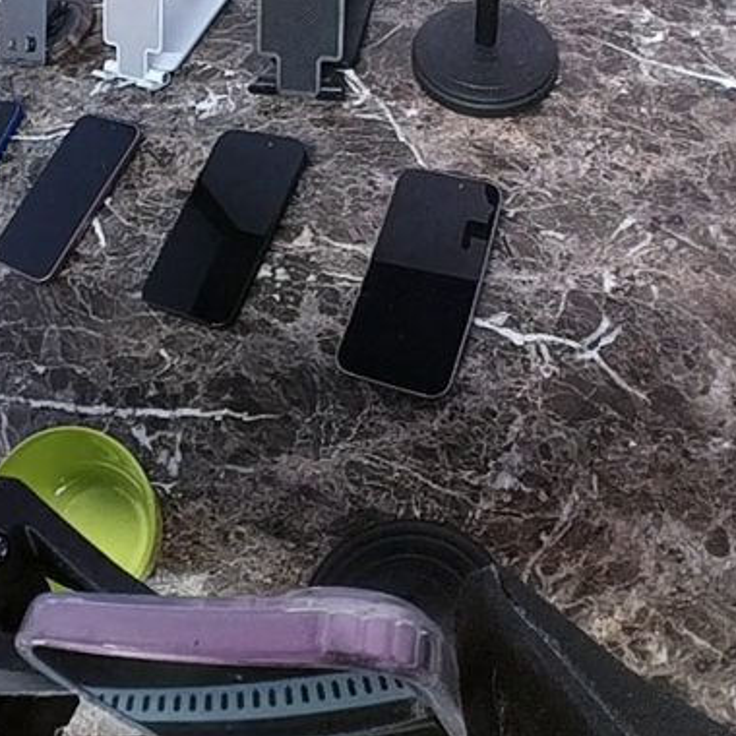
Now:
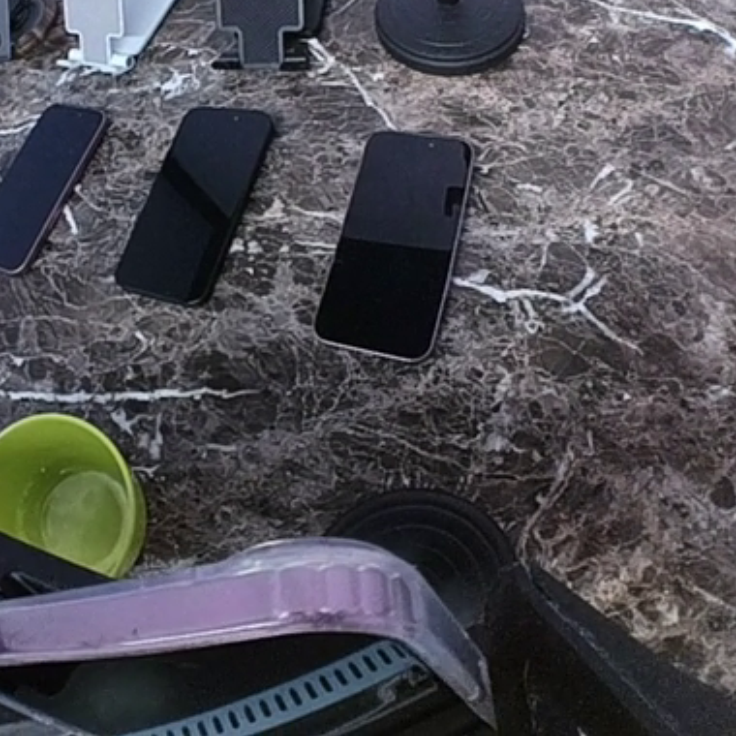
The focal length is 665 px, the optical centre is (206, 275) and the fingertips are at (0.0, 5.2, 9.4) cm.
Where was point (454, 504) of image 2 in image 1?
[453, 537]
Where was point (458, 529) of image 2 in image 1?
[457, 562]
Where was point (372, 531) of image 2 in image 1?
[375, 558]
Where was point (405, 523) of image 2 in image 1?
[408, 553]
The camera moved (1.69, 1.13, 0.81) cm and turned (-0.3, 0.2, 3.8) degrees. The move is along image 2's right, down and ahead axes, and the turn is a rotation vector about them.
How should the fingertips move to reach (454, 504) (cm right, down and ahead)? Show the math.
Match in image 1: (453, 537)
Lens distortion: too large to triangulate
Depth ≈ 30.7 cm
Right of the camera ≈ 12.5 cm
Down from the camera ≈ 11.6 cm
Offset = (right, down, depth) - fingertips = (12.5, 11.6, 30.7) - (0.0, 5.2, 9.4) = (12.5, 6.4, 21.3) cm
Is that point where the fingertips would close? no
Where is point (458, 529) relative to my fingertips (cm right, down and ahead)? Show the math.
Match in image 1: (457, 562)
Lens distortion: too large to triangulate
Depth ≈ 29.8 cm
Right of the camera ≈ 12.5 cm
Down from the camera ≈ 12.6 cm
Offset = (right, down, depth) - fingertips = (12.5, 12.6, 29.8) - (0.0, 5.2, 9.4) = (12.5, 7.4, 20.4) cm
Is that point where the fingertips would close? no
